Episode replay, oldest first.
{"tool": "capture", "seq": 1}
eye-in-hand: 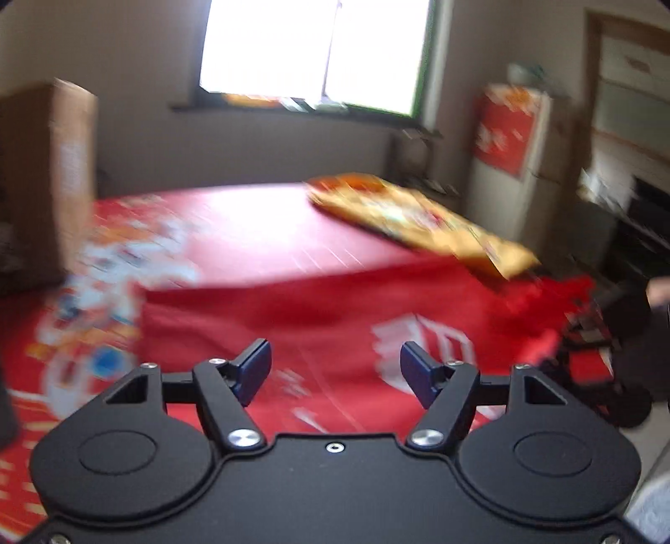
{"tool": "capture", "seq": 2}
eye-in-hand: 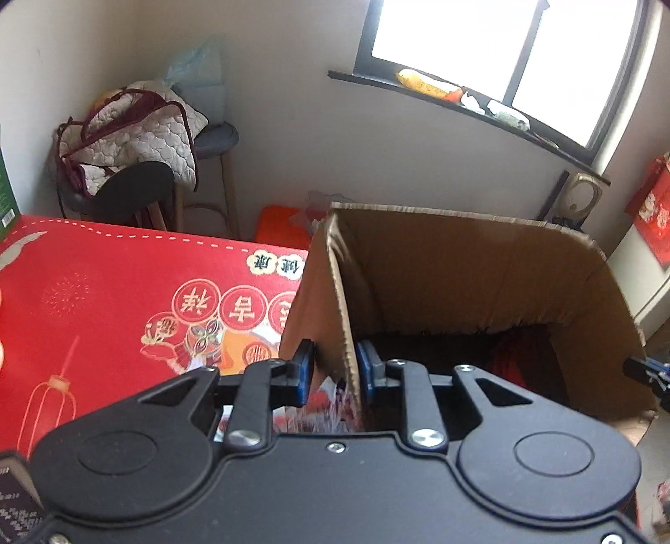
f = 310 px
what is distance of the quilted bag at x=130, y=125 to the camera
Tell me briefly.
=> I'd estimate 64.7 cm.
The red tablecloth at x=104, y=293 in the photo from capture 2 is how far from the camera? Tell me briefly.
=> It's roughly 38.6 cm from the lens.
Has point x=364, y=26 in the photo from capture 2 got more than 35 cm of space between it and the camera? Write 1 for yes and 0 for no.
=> 1
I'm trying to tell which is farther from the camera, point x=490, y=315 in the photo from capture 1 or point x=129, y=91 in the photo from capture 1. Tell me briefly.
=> Point x=129, y=91 in the photo from capture 1 is more distant.
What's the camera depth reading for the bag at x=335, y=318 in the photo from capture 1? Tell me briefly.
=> Approximately 30.3 cm.
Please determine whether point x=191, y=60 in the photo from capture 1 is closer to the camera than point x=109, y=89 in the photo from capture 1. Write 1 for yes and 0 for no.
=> 0
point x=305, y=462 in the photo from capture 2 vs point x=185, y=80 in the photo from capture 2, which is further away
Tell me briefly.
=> Point x=185, y=80 in the photo from capture 2 is deeper.
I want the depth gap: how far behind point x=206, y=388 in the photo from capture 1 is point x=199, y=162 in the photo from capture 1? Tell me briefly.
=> By about 120.0 cm.
